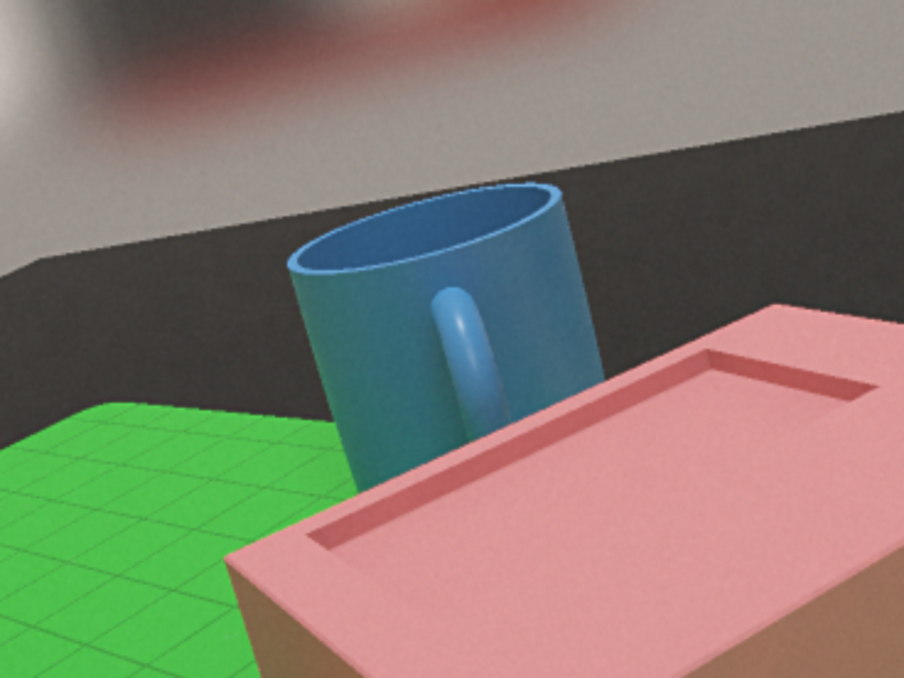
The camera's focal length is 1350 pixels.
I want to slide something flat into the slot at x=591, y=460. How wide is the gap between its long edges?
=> 4.2 centimetres
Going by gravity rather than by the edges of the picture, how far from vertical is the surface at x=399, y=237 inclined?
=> 0 deg
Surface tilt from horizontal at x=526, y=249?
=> 90 deg
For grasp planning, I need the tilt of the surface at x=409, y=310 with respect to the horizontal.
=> 90 deg
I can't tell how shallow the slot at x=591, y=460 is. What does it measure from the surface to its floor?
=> 0.4 centimetres
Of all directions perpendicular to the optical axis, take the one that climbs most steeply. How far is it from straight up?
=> 16 deg
